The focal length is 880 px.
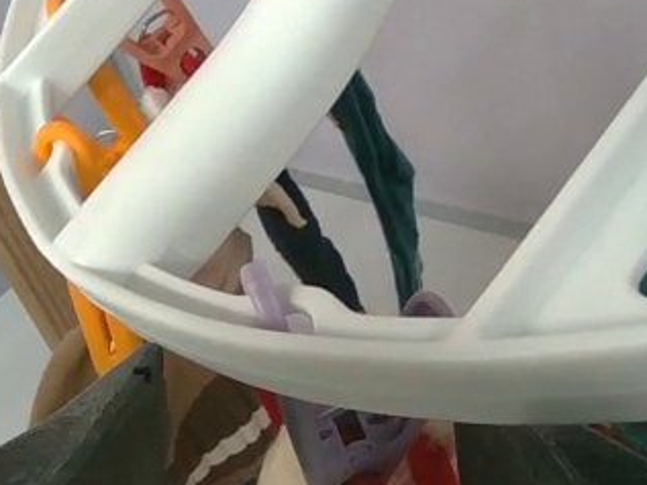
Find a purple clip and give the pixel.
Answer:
(341,447)

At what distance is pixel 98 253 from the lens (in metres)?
0.15

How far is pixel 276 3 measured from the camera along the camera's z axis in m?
0.16

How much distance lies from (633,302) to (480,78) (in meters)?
0.60

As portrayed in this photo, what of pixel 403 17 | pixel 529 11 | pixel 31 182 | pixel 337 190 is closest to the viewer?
pixel 31 182

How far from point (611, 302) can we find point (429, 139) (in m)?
0.65

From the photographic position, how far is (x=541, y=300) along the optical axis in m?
0.11

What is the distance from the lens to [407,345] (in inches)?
4.49

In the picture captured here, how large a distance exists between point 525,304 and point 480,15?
22.31 inches

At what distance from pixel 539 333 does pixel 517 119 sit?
0.60 metres

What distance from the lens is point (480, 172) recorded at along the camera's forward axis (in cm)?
74.3

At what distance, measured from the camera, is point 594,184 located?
4.38 inches

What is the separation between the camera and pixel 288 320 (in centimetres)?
12.9

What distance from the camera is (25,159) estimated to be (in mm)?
182

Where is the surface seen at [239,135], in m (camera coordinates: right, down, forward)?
(-0.015, -0.019, 0.157)

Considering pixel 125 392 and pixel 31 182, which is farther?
pixel 31 182

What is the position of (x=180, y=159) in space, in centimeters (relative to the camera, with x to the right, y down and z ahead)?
(-2.5, -1.4, 15.5)

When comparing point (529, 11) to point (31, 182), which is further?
point (529, 11)
